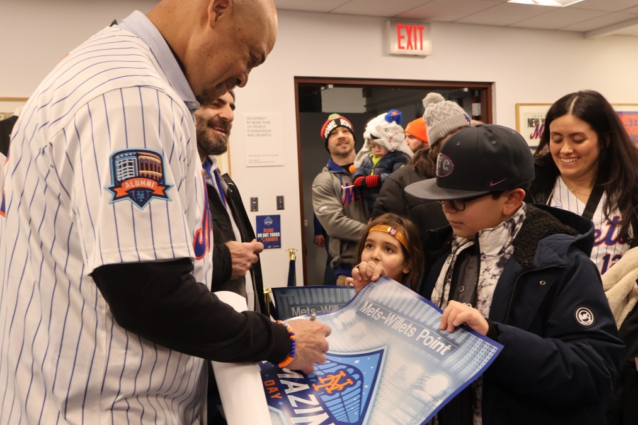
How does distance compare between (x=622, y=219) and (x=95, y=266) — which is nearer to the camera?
(x=95, y=266)

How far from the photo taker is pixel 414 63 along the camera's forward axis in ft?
18.7

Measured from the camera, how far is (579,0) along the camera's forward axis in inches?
210

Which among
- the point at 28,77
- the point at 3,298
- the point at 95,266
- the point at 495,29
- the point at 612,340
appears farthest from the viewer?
the point at 495,29

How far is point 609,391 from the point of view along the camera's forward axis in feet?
4.10

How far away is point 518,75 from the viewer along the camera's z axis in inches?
245

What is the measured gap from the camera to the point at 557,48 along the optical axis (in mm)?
6449

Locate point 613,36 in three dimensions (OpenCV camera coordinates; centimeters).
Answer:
(355, -212, 674)

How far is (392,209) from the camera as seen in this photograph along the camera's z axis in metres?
2.56

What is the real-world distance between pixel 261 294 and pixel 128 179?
1.64 metres

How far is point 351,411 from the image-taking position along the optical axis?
1.01m

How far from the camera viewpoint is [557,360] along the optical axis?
1.14 meters

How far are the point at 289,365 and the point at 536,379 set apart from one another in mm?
507

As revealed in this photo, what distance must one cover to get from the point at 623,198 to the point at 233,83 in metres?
1.68

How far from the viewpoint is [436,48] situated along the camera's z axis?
5820mm

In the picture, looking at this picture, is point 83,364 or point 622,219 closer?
point 83,364

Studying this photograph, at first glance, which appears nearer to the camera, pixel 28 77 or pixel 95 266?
pixel 95 266

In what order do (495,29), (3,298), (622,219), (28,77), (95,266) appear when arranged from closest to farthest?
(95,266) < (3,298) < (622,219) < (28,77) < (495,29)

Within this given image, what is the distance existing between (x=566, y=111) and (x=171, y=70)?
5.84 feet

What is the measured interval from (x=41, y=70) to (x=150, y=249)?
4.21 meters

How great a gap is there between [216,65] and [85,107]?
1.05ft

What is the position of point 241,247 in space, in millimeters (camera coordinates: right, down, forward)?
(-280, 125, 2014)

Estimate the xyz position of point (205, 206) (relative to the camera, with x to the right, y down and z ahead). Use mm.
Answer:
(-253, -14, 1245)
